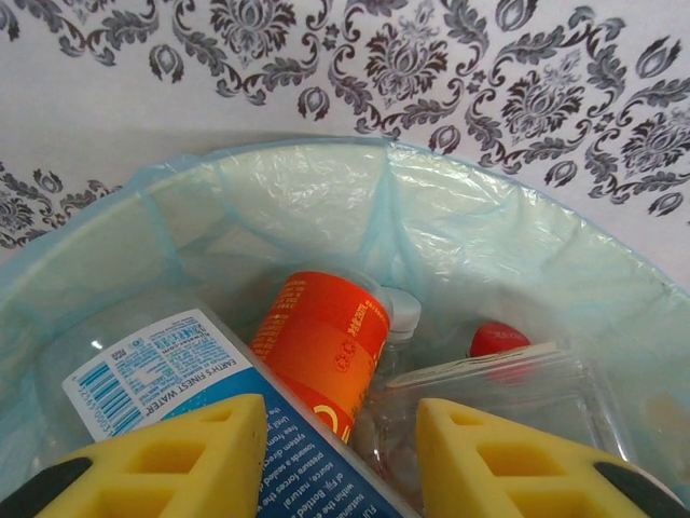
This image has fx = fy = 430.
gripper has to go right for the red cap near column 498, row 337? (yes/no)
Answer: Yes.
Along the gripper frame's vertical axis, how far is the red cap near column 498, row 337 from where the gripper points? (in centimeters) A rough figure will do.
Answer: 6 cm down.
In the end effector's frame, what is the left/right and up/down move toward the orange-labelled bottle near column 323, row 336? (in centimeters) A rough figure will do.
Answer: 1 cm to the left, 3 cm down.
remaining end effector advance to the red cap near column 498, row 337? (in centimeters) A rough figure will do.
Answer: 11 cm.
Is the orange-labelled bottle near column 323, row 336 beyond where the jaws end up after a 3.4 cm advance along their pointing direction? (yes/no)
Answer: Yes.
